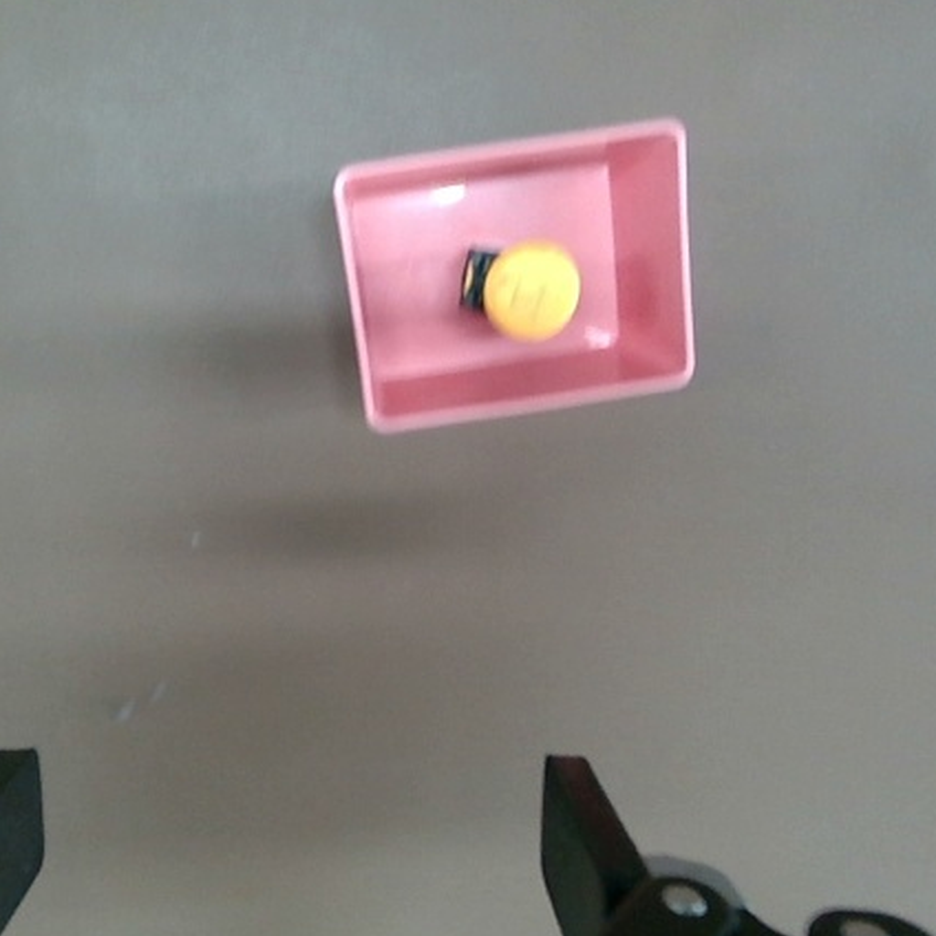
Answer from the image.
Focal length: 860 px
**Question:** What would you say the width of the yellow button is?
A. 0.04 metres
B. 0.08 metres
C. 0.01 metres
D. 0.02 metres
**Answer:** A

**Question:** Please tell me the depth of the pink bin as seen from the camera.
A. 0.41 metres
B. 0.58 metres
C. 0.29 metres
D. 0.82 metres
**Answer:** A

